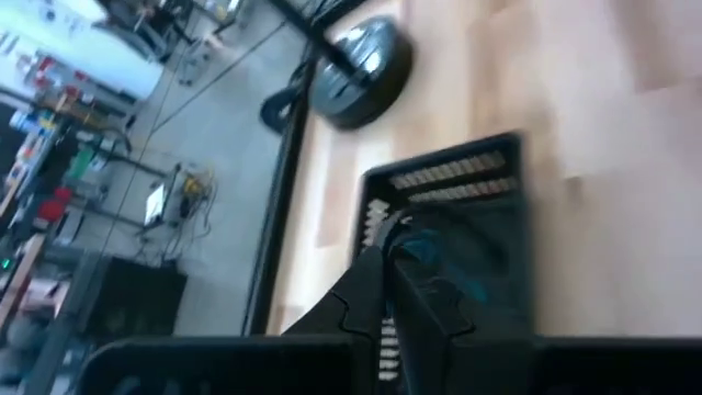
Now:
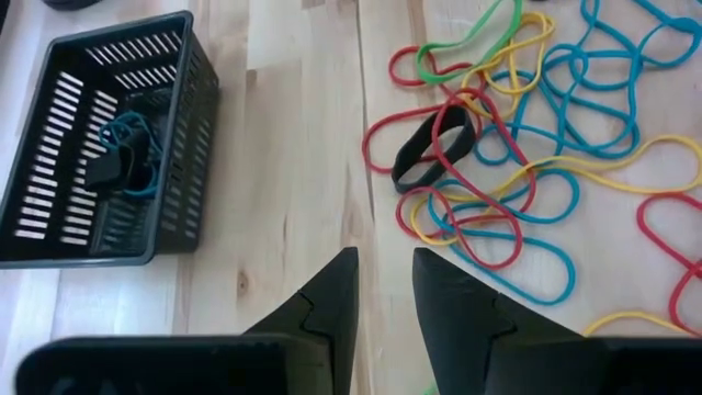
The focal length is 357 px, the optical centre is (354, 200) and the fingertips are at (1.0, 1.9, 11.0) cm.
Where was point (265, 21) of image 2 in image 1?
[580, 118]
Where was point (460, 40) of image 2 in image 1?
out of view
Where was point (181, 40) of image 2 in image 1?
[505, 158]
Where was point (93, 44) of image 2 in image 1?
[407, 170]
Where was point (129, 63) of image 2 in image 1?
[438, 182]
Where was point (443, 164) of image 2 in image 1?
out of view
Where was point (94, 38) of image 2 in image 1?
[410, 166]
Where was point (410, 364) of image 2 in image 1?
out of view
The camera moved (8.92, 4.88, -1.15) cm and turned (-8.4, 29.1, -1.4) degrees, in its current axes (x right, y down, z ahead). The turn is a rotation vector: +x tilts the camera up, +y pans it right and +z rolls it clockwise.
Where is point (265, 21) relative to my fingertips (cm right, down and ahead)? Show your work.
Match in image 1: (580, 118)
Lens distortion: small
Without the rotation = (580, 118) rotated by (8.4, -29.1, 1.4) degrees = (380, 81)
Parallax in x = 380 − 265 = 115 px
Pixels from centre = 380 − 354 = 26 px
Depth = (focal length × move right − pixels from centre × move ahead) / parallax = (357 × 8.92 − 26 × (-1.15)) / 115 = (3184.44 − (-29.9)) / 115 = 3214.34 / 115 = 28.0 cm
Right of the camera ≈ -7.0 cm
Down from the camera ≈ -14.3 cm
From the fingertips = (right, down, depth) − fingertips = (-7.0, -14.3, 28.0) − (1.0, 1.9, 11.0) = (-8.0, -16.2, 17.0) cm
Would closing now pinch that exact spot? no
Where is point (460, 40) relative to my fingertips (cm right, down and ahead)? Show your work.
Match in image 1: out of view, so can't triangulate
Depth by eye ≈ 22.5 cm
Right of the camera ≈ 6.8 cm
Down from the camera ≈ -10.2 cm
From the fingertips = (right, down, depth) − fingertips = (6.8, -10.2, 22.5) − (1.0, 1.9, 11.0) = (5.8, -12.1, 11.5) cm
Would closing now pinch that exact spot? no
